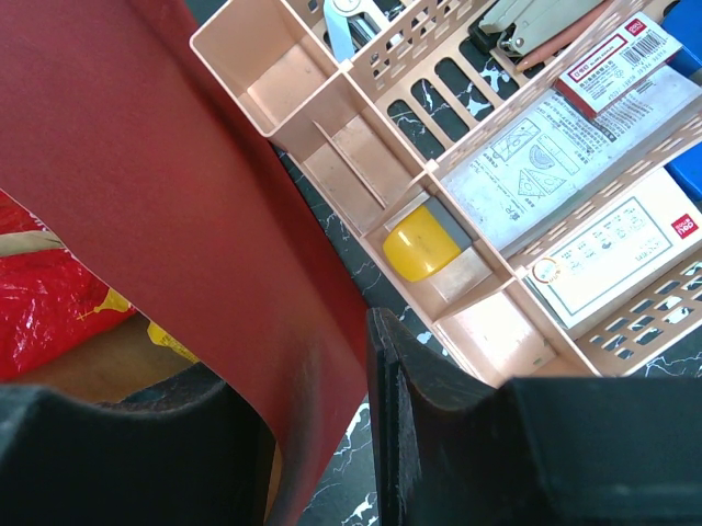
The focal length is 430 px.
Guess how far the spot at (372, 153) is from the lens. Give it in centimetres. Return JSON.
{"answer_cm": 33.5}
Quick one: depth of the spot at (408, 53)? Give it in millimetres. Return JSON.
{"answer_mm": 303}
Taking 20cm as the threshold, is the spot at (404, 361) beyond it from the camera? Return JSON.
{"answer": false}
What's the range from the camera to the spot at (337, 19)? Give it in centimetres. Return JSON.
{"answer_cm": 31.4}
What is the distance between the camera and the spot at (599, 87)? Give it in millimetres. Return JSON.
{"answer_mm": 289}
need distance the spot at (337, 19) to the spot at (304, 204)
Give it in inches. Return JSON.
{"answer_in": 5.4}
